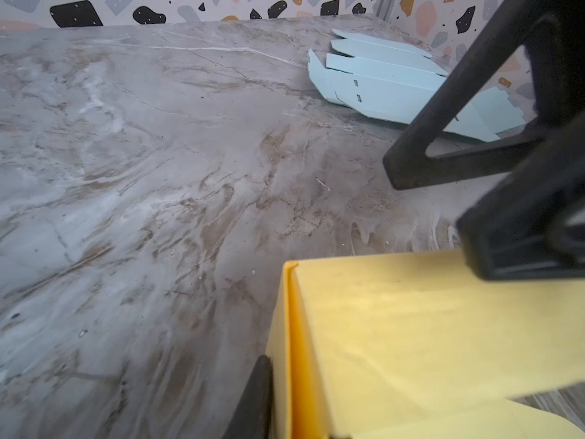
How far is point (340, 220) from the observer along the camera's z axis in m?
0.218

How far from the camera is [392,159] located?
102 millimetres

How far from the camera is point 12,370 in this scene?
0.393 ft

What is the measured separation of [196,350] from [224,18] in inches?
21.56

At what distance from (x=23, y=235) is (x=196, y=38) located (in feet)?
1.172

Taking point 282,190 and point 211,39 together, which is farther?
point 211,39

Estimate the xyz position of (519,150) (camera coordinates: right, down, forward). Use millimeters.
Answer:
(91, -26, 104)

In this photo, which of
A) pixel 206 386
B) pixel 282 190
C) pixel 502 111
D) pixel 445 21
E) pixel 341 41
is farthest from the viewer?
pixel 445 21

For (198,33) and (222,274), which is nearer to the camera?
(222,274)

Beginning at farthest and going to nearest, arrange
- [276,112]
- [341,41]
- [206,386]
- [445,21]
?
[445,21], [341,41], [276,112], [206,386]

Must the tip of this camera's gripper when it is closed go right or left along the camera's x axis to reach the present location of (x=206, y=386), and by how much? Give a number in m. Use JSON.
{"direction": "left", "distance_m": 0.044}

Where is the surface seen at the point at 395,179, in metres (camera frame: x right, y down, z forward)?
(0.042, -0.015, 0.104)

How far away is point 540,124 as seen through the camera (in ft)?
0.340

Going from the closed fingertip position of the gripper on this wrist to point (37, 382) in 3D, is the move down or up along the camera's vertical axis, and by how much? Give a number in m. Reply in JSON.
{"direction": "down", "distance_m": 0.022}

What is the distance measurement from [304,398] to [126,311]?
13.3 cm

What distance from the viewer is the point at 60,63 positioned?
0.958ft

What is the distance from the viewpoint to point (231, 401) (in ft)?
0.421

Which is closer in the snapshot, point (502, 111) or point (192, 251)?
point (192, 251)

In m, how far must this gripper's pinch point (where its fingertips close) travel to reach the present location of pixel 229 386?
0.060

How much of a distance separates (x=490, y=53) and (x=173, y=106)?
28.3 cm

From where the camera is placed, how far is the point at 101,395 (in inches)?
4.73

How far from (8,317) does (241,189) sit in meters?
0.163

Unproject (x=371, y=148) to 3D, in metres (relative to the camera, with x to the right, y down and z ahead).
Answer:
(0.091, -0.075, 0.291)

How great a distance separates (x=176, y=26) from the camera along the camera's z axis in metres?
0.409

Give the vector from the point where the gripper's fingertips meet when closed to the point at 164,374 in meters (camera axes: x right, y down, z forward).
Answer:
(-0.067, 0.024, 0.038)

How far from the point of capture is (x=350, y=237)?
0.209 metres

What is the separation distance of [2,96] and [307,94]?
0.325 m
